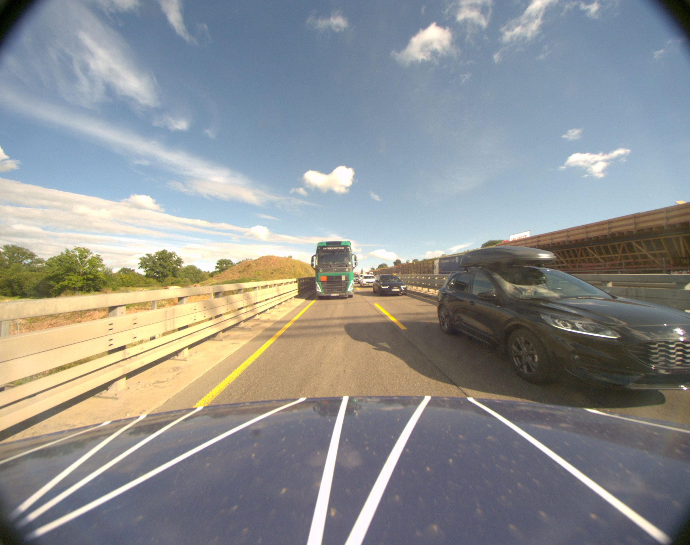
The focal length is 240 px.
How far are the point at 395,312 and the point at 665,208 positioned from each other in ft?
71.9

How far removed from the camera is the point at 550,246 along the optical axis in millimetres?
26254

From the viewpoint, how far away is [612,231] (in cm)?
2002

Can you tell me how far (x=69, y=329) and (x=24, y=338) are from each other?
0.34 m

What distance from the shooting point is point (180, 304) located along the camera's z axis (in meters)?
4.33

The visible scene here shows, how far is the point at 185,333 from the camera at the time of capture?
435 centimetres

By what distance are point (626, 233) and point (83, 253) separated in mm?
119099

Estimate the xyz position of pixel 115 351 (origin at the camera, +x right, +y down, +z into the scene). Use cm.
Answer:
(-283, 93, 297)

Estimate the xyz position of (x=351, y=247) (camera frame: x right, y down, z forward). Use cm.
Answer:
(39, -206, 1824)

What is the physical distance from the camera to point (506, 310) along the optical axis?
12.6 feet

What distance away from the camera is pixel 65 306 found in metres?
45.1

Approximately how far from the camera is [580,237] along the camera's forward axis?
22.6 m

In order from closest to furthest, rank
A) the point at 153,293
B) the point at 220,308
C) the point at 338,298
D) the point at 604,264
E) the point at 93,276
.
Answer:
the point at 220,308
the point at 338,298
the point at 604,264
the point at 153,293
the point at 93,276

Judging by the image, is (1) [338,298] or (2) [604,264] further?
(2) [604,264]

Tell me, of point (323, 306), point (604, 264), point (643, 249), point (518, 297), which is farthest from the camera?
point (604, 264)

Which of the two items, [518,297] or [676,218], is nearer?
[518,297]

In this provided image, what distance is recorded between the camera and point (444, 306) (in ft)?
19.5

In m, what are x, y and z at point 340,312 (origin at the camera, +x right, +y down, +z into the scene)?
(-0.27, 1.61, 10.55)

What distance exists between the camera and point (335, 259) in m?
16.9

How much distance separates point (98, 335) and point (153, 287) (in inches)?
2940

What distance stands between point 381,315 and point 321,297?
19.6 ft

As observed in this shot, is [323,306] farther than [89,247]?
No

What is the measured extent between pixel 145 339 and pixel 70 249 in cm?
11177
